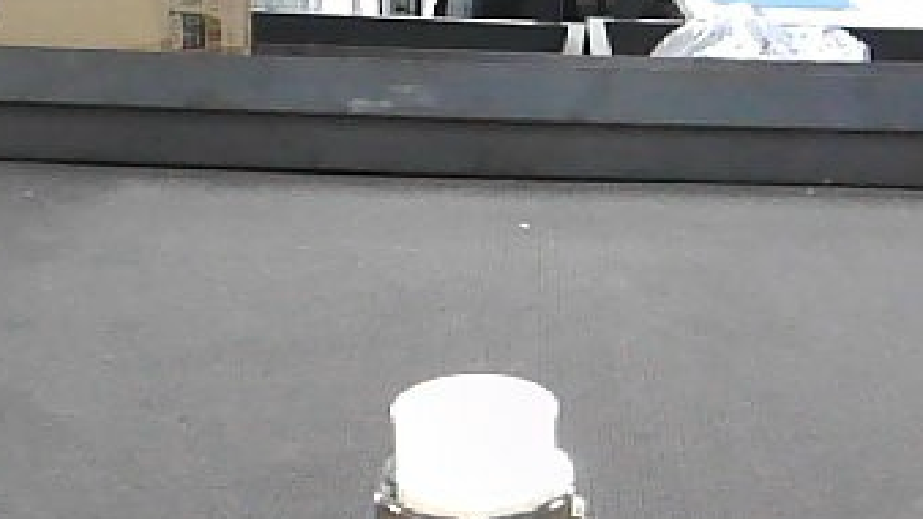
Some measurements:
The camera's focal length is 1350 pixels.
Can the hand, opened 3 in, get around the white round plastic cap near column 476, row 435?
yes

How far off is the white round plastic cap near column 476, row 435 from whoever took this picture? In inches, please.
12.2

